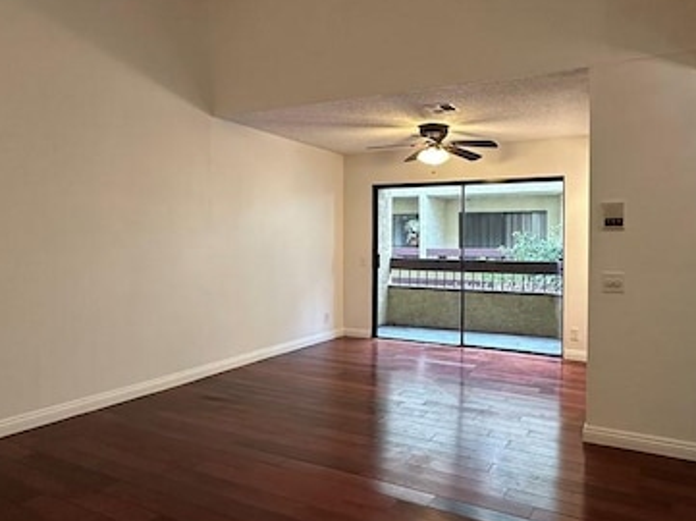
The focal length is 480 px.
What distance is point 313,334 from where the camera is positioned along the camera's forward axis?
6456mm

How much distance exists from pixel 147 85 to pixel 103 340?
2.17 metres

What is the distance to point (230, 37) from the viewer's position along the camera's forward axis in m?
4.78

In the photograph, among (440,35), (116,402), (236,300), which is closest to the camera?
(440,35)

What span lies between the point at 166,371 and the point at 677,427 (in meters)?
4.10

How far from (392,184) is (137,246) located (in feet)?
11.0

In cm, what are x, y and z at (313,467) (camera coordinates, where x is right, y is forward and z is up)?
(-17, 287, -120)

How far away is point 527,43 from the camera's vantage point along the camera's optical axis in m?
3.23

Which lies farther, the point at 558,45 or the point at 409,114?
the point at 409,114

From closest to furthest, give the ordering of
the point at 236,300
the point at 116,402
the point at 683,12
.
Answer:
1. the point at 683,12
2. the point at 116,402
3. the point at 236,300

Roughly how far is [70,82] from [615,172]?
3985 mm

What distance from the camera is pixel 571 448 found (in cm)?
296

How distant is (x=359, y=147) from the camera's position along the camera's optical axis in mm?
6248

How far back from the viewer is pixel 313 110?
454 centimetres

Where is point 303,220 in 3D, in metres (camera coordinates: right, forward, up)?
(-0.51, 6.24, 0.51)

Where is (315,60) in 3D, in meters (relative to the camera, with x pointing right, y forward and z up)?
(-0.25, 4.24, 1.74)

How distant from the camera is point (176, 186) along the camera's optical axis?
4.68 m

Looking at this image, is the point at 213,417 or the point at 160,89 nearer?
the point at 213,417

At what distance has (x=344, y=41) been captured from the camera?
4062 mm

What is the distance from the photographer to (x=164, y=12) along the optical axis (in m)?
4.54

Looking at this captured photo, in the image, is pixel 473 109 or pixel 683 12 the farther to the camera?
pixel 473 109

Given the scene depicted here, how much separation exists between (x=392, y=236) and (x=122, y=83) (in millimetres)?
4099

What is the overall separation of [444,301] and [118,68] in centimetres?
504
